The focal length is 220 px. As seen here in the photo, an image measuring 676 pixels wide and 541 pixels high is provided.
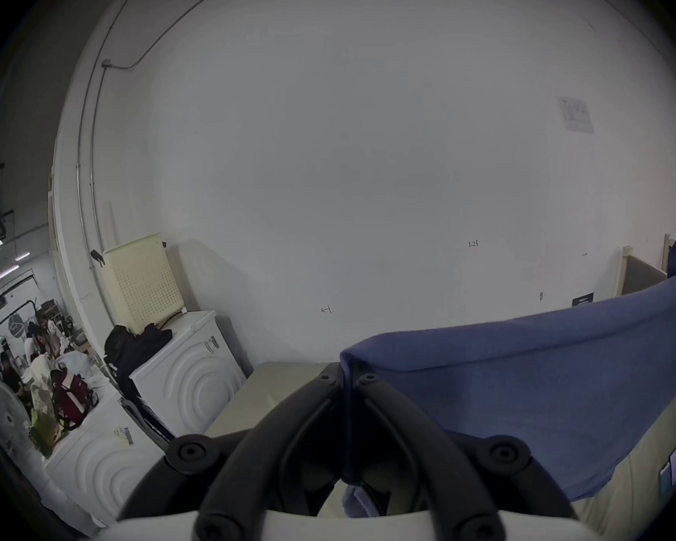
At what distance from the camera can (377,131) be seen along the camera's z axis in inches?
26.70

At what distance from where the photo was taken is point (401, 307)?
86.4 centimetres

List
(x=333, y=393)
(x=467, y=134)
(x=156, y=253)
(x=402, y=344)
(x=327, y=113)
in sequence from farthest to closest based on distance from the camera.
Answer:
(x=156, y=253) > (x=327, y=113) > (x=467, y=134) > (x=402, y=344) > (x=333, y=393)

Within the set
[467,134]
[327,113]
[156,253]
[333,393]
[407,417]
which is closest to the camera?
[407,417]

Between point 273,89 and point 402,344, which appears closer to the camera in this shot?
point 402,344

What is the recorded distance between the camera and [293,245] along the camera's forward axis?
90.7 centimetres

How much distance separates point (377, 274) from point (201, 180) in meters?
0.990

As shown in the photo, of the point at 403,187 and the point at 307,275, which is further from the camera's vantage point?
the point at 307,275

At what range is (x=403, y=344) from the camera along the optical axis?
125 millimetres

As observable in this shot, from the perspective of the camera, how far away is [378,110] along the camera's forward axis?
2.126 feet

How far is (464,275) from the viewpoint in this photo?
75.4cm

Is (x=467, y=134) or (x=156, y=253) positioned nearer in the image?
(x=467, y=134)

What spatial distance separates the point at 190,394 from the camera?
75.4 cm

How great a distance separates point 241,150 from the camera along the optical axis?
829 mm

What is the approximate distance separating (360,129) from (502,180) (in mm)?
556

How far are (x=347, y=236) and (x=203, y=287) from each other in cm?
93.0

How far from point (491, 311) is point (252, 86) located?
56.79 inches

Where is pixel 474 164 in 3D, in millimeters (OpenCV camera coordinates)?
(479, -377, 622)

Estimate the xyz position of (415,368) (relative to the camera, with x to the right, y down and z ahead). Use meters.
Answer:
(0.048, 0.061, 0.121)

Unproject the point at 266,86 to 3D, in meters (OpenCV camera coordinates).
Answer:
(-0.323, -0.795, 0.702)

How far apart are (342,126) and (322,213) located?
0.347m

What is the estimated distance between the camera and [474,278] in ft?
2.449

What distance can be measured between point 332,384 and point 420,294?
812 mm
